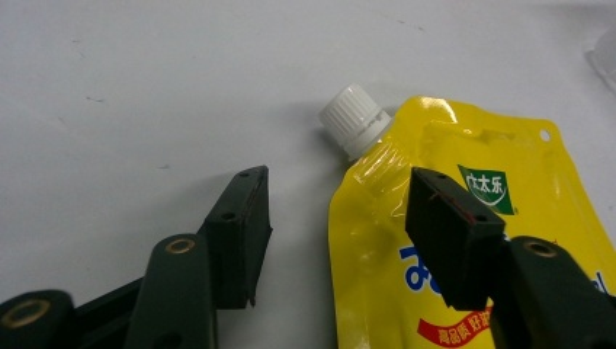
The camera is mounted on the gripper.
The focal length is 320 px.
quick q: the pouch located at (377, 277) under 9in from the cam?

Yes.

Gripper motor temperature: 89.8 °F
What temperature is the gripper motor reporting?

The gripper motor is reporting 89.8 °F.

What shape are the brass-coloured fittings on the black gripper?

They are round, like small rings.

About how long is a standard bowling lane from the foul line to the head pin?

It is 60 feet, or about 18.3 metres.

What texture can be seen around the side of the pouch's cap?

The side of the cap has fine ridges running along it.

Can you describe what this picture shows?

A shiny yellow pouch with a capped spout and printed labels lies on a white surface. Two black gripper fingers reach in from the bottom, with the right one in front of the pouch. Part of a pale object shows at the right edge.

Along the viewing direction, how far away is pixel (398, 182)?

Roughly 4.0in from the viewpoint.

